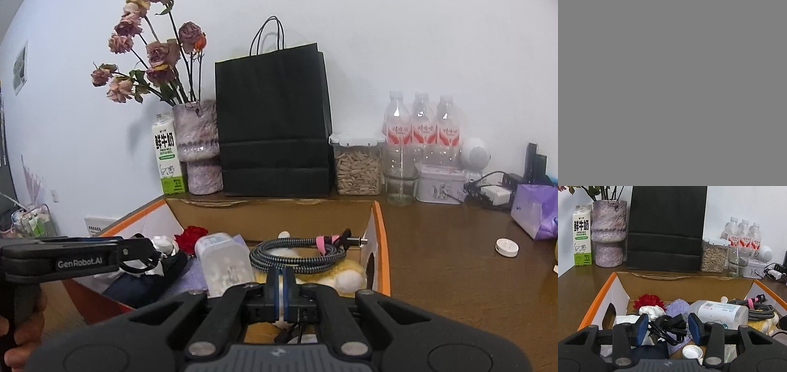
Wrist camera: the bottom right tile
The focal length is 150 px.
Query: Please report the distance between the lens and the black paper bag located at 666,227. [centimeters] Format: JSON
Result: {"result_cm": 50.3}
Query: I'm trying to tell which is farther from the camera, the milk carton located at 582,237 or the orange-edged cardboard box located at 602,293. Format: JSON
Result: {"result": "milk carton"}
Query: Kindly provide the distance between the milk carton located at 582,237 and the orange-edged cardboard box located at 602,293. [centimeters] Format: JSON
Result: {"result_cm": 39.7}
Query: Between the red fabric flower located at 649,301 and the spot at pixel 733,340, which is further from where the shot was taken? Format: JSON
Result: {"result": "red fabric flower located at 649,301"}
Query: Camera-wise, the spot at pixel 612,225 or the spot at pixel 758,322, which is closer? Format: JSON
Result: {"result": "spot at pixel 758,322"}
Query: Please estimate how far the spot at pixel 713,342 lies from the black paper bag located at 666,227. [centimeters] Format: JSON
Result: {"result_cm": 47.6}
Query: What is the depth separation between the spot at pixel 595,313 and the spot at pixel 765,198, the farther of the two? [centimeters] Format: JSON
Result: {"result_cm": 39.6}
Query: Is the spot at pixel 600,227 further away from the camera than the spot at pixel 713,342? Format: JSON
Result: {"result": true}
